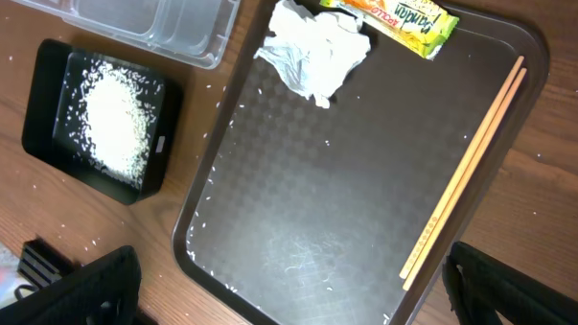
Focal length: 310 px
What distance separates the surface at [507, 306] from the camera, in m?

The depth is 0.066 m.

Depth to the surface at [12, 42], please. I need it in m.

Its depth is about 0.565 m.

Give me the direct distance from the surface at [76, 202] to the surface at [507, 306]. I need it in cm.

Around 60.2 cm.

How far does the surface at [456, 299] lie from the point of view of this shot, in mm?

About 85 mm.

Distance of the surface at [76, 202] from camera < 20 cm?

No

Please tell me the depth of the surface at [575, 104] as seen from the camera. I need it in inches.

I'd say 10.8 in.

